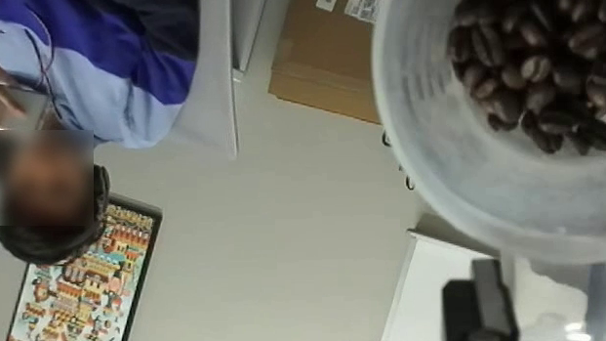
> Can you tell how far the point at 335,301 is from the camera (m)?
2.4 m
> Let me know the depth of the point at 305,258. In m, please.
2.4 m
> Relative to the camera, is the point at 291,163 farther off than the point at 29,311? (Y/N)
N
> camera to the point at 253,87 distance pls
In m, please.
2.5 m
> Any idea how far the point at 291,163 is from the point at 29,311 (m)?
1.3 m
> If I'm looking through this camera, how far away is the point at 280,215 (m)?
2.5 m
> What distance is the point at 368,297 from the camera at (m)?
2.3 m
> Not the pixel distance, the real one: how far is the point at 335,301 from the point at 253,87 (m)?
0.8 m
